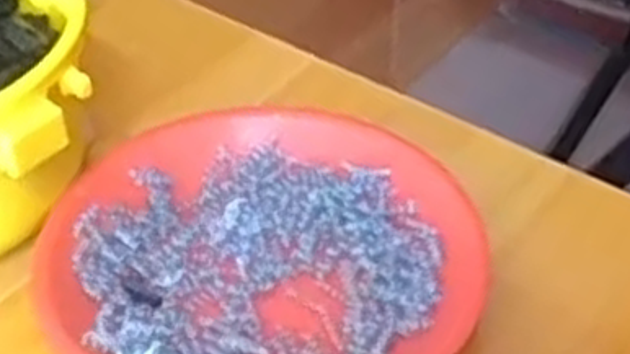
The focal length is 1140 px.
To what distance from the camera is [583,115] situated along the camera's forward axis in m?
1.422

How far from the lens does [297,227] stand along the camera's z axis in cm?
53.1

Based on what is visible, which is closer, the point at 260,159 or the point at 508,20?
the point at 260,159

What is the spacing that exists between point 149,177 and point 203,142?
0.036 m

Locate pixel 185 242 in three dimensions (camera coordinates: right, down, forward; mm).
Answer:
(-61, 31, 528)

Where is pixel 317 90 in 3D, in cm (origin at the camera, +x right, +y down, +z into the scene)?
(0.1, -5.0, 66.4)

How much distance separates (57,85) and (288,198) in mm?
126

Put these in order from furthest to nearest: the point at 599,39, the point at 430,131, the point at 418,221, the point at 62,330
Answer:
the point at 599,39
the point at 430,131
the point at 418,221
the point at 62,330

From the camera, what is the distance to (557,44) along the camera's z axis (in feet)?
4.904

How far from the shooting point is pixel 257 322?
1.617 ft

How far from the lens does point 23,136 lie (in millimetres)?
464

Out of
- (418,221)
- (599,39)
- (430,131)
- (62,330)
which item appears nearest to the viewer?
(62,330)

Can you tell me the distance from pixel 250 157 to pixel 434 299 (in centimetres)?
12.7

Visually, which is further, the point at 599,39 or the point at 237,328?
the point at 599,39

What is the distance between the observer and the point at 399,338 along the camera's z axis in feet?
1.573

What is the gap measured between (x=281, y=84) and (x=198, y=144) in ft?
0.395

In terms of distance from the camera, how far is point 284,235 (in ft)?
1.737

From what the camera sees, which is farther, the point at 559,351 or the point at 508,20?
the point at 508,20

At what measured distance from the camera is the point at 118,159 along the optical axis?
55.5cm

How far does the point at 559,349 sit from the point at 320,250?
11.3cm

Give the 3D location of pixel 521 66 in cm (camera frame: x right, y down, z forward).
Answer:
(26.9, -14.5, 151.8)

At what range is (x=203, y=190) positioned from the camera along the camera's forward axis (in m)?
0.551

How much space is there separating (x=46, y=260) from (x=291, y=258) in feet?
0.364
